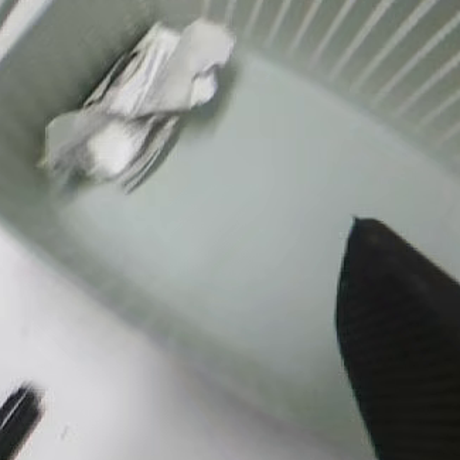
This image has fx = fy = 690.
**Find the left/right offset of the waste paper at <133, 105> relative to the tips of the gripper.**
left by 0.9 cm

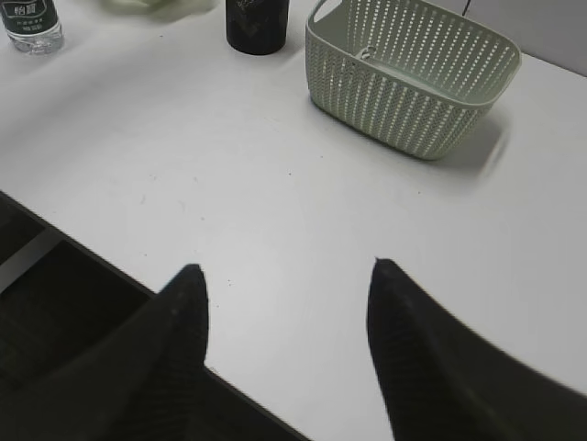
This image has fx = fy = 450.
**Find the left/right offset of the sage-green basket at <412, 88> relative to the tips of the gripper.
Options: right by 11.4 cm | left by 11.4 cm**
right by 11.4 cm

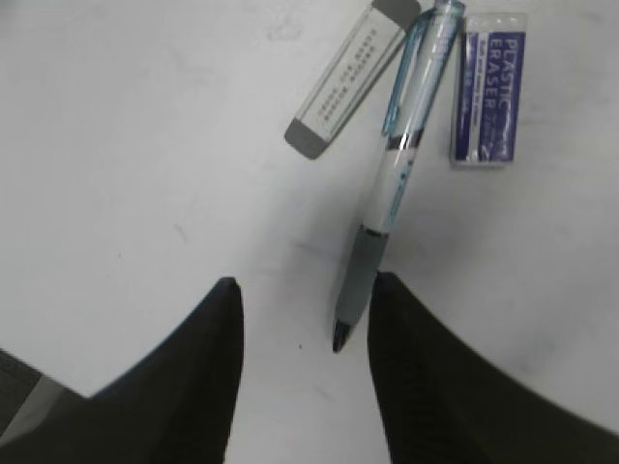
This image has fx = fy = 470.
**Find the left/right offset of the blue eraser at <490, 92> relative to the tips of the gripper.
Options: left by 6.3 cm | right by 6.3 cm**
right by 6.3 cm

